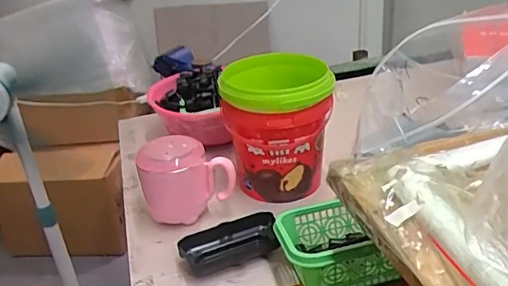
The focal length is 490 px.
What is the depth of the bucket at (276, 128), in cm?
62.7
